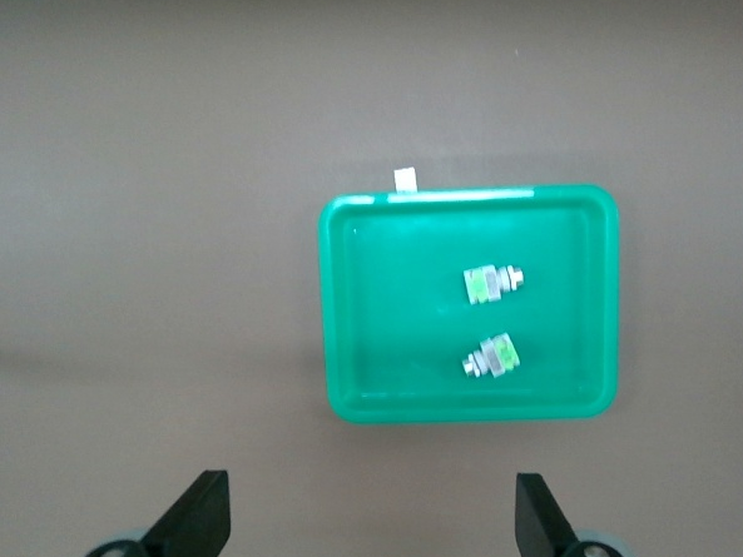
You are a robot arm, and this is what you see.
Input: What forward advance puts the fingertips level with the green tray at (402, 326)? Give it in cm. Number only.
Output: 41.6
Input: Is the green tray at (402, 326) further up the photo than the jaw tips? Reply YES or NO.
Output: YES
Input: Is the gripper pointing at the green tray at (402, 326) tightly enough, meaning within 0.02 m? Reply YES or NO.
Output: YES
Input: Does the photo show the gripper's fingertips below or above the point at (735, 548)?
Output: above
